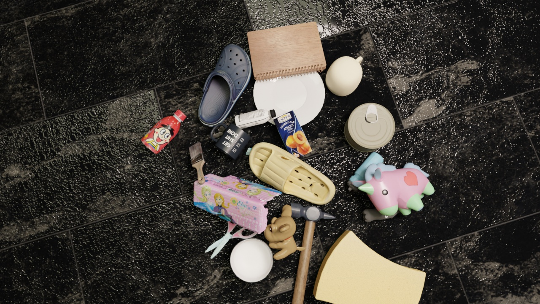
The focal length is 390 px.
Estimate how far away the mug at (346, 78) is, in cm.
110.1
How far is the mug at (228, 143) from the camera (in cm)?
109.0
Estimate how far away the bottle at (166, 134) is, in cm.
110.2
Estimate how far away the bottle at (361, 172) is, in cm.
108.4
